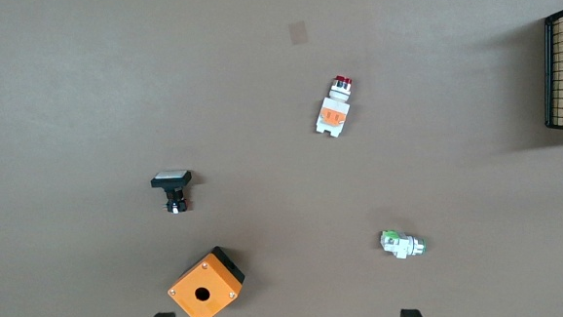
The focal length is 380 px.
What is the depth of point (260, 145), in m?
0.566
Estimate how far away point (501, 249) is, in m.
0.594
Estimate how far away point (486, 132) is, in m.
0.559
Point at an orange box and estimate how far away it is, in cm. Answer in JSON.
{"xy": [210, 285], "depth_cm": 54.0}
